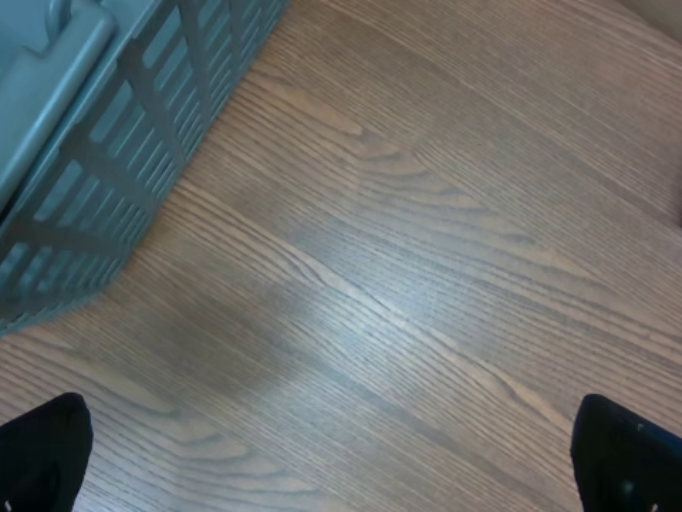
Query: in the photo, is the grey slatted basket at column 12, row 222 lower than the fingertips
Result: No.
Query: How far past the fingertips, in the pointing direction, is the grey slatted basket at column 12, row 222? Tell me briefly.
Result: About 6.8 centimeters, forward only.
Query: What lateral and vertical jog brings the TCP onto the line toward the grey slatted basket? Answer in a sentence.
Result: Move 10.1 centimeters to the left and 1.7 centimeters up to align with the grey slatted basket.
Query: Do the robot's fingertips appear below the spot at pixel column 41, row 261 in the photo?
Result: Yes.
